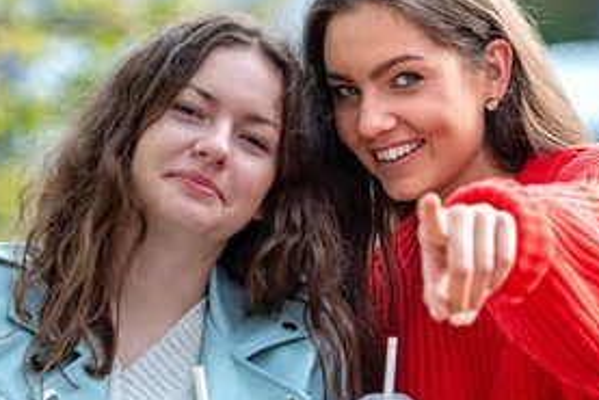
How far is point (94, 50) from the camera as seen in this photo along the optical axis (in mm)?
5528

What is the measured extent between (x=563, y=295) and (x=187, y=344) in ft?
2.46

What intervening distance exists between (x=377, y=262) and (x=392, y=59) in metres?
0.36

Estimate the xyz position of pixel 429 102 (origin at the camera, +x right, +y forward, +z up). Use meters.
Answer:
(0.19, 2.90, 0.15)

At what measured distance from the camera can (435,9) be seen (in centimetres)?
292

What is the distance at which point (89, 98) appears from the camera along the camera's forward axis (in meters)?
2.96

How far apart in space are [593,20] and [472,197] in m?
30.1

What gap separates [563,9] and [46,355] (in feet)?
95.7

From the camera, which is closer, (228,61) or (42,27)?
(228,61)

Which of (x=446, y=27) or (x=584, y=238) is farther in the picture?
(x=446, y=27)

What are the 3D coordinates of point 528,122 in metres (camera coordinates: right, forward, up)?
(0.36, 3.03, 0.12)

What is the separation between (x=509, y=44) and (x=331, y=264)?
0.45 m

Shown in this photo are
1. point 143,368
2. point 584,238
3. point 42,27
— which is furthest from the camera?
point 42,27

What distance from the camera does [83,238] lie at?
279 cm

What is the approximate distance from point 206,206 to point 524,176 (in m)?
0.53

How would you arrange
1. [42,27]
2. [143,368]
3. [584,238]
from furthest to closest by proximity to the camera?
[42,27], [143,368], [584,238]

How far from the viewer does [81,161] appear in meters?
2.90

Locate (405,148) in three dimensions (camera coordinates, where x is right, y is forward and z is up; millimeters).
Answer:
(160, 2924, 78)

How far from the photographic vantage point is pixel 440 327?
9.49ft

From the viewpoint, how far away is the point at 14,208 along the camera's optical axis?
213 inches

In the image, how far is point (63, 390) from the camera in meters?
2.65

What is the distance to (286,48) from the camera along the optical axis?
2931 millimetres
